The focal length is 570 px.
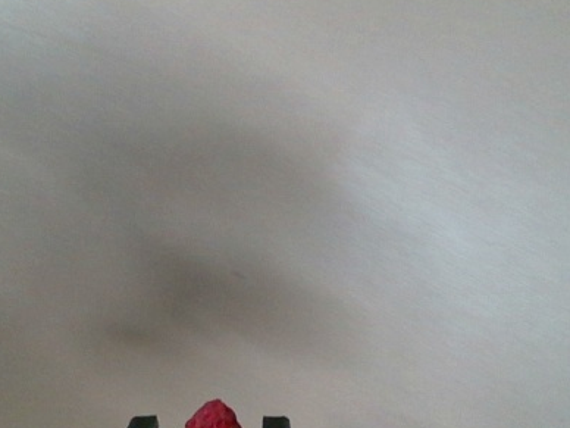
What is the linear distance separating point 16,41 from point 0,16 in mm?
13

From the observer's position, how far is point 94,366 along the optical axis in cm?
25.5

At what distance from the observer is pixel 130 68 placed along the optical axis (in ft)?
0.804

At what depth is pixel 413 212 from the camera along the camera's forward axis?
0.243 meters

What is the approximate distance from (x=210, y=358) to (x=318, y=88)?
126mm

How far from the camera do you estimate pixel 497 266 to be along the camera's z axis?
0.795 feet

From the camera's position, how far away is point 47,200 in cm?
25.1

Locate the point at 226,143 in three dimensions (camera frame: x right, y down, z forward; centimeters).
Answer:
(-2.5, -3.0, 24.5)

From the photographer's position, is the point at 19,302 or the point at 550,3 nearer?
the point at 550,3

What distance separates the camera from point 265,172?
0.804 feet

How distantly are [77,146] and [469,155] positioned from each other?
6.63 inches

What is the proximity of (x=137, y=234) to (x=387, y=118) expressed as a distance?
119 millimetres

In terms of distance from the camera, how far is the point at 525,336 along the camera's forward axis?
24.4cm

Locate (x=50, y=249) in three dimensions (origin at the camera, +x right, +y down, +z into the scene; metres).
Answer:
(-0.107, 0.016, 0.252)

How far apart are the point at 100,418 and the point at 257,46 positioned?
0.182m

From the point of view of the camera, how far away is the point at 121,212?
249 millimetres

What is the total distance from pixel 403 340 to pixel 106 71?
174mm

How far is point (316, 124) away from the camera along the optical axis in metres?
0.243

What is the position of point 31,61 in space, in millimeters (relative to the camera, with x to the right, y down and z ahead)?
(-112, -68, 247)
